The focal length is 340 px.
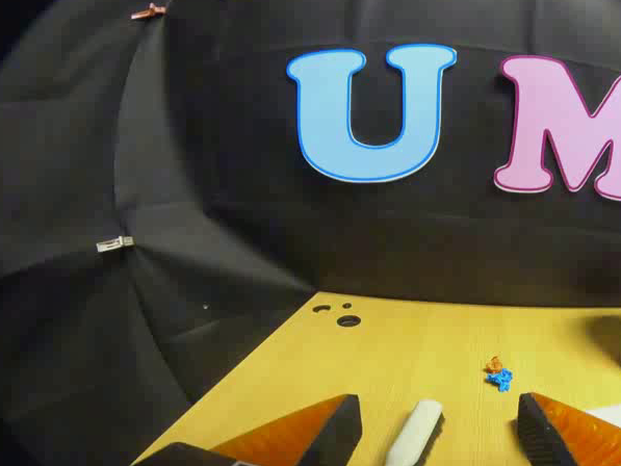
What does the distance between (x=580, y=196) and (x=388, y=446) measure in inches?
22.97

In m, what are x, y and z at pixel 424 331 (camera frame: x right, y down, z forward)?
(0.215, 0.221, 0.598)

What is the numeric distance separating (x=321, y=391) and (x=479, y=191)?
0.480m

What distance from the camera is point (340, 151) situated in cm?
61.8

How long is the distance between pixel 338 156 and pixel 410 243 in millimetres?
246

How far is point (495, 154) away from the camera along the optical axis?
50.5 cm

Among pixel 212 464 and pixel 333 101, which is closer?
pixel 212 464

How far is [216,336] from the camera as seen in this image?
79.4cm

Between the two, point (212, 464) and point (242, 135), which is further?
point (242, 135)

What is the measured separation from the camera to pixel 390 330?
0.625 m

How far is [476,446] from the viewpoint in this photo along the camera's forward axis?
0.972ft

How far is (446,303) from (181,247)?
0.657 m

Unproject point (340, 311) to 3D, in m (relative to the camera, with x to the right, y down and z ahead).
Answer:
(0.062, 0.200, 0.735)

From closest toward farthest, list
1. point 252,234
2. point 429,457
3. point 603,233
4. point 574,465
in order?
1. point 574,465
2. point 429,457
3. point 603,233
4. point 252,234

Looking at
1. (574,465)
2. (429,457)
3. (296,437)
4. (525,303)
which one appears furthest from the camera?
(525,303)

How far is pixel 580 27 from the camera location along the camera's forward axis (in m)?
0.337

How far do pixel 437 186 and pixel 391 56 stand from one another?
293mm

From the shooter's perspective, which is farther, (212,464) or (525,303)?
(525,303)

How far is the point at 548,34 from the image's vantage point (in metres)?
0.374

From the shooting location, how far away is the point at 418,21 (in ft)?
1.535

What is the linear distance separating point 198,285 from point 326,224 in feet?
1.225

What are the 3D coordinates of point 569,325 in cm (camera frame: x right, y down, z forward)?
(51.3, 21.9, 50.1)

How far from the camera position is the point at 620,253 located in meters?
0.455
